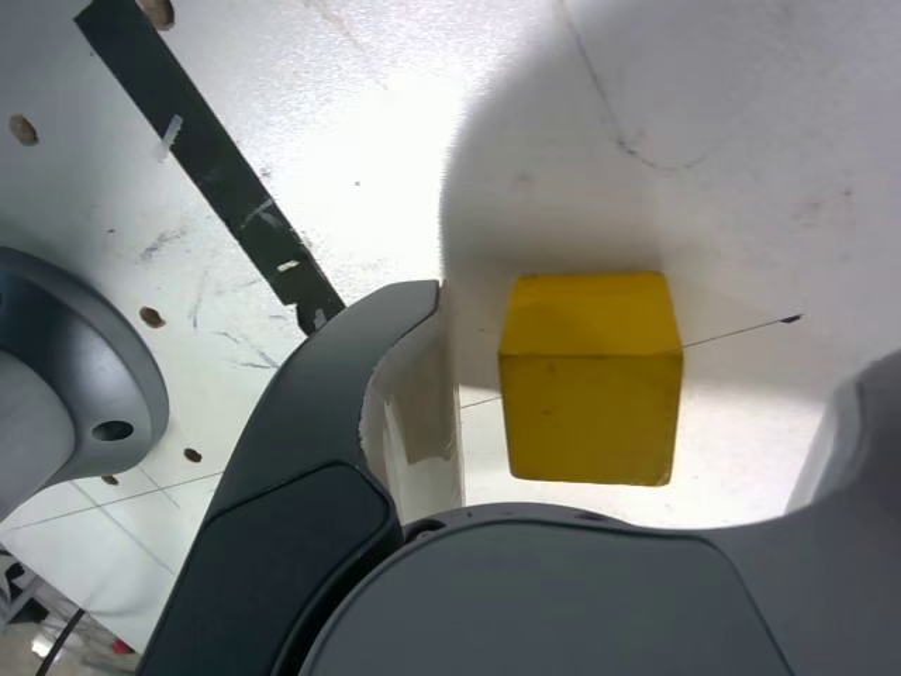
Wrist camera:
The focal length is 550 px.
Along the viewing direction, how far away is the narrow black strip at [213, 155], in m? ~0.155 m.
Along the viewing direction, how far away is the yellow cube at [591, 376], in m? ~0.123 m.
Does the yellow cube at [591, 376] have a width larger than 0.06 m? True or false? False.
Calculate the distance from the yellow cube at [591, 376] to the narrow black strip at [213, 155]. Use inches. ~4.7 in.
